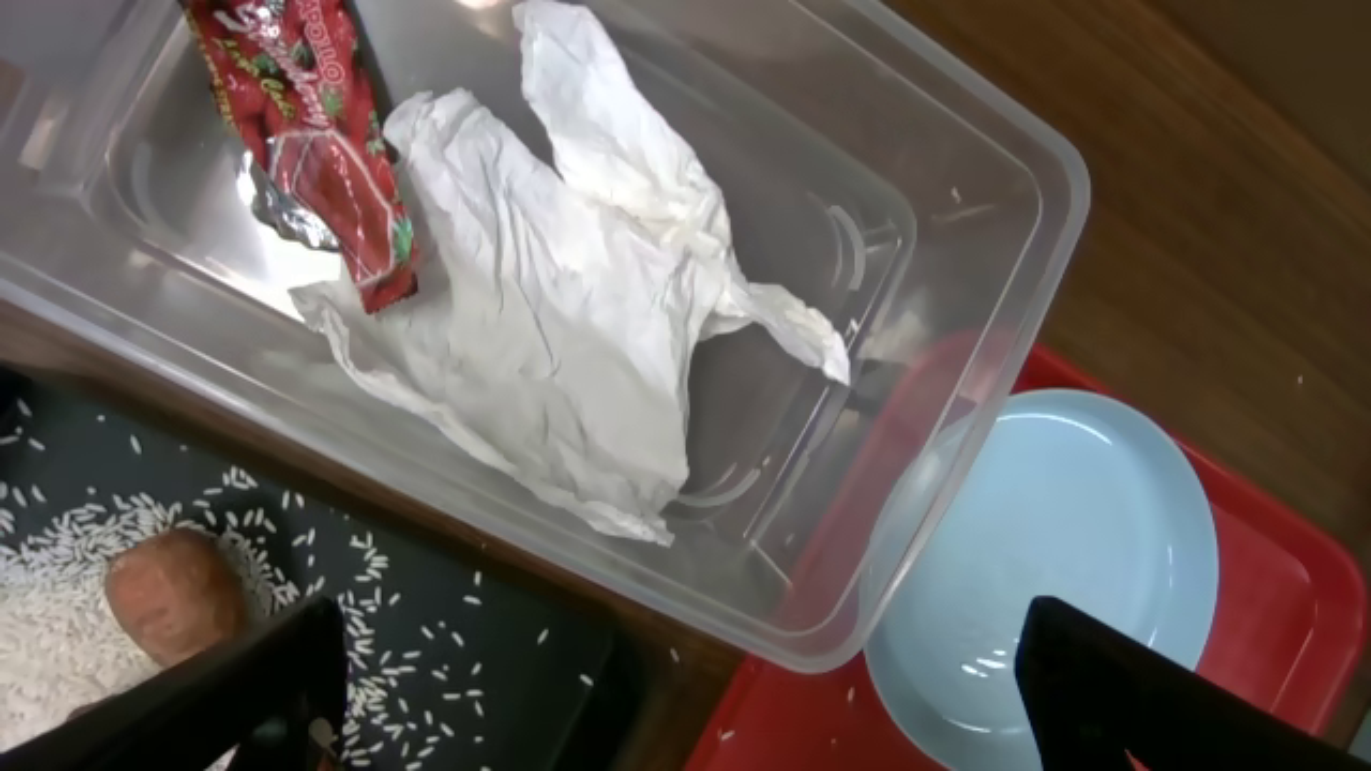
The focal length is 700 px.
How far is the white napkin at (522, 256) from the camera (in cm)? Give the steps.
Real size ≈ 16.4 cm
Opposite edges: (397, 107), (684, 450)
Size in the image = √((684 − 397)² + (450 − 107)²) = 447 px
Distance from the camera = focal length × real size / size in the image = 700 × 16.4 / 447 = 25.7 cm
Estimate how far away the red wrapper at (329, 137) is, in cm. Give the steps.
Real size ≈ 4.5 cm
Opposite edges: (259, 163), (378, 120)
Size in the image = √((378 − 259)² + (163 − 120)²) = 127 px
Distance from the camera = focal length × real size / size in the image = 700 × 4.5 / 127 = 24.8 cm
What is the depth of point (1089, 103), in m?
0.332
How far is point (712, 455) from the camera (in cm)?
30.2
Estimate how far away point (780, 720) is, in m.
0.317
